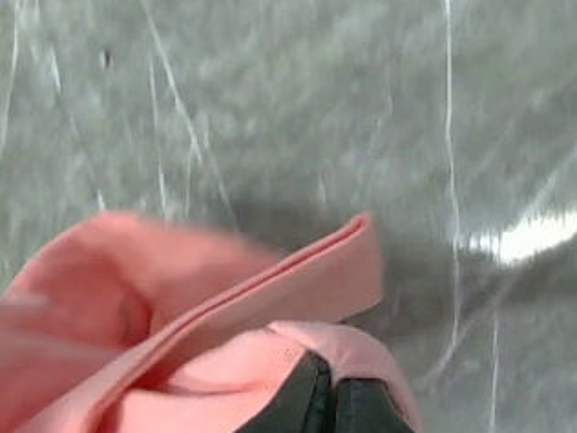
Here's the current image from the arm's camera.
Q: How far does the camera sit from pixel (37, 234), in centimetres? Use a full sentence.
A: Seen from the camera, pixel (37, 234) lies at a depth of 54.0 cm.
Q: How far does the camera sit from pixel (99, 90), in centimetres? Use a full sentence.
A: Seen from the camera, pixel (99, 90) lies at a depth of 48.4 cm.
Q: How far does the camera sit from pixel (413, 114), in centimetres? Use a full sentence.
A: Seen from the camera, pixel (413, 114) lies at a depth of 33.3 cm.
Q: How far does the camera sit from pixel (519, 178), in centimetres? Use a full sentence.
A: Seen from the camera, pixel (519, 178) lies at a depth of 30.0 cm.
Q: How far does the camera sit from pixel (561, 136), in centimetres? Use a full sentence.
A: Seen from the camera, pixel (561, 136) lies at a depth of 28.8 cm.
